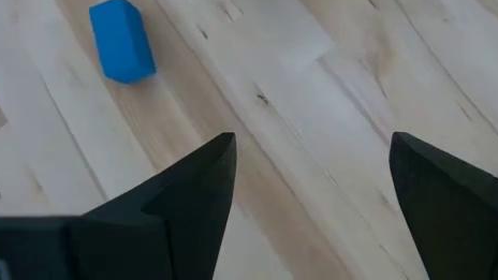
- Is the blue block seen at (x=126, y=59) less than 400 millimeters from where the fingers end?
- Yep.
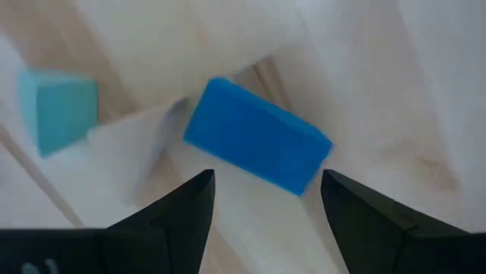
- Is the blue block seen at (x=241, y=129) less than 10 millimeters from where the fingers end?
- Nope.
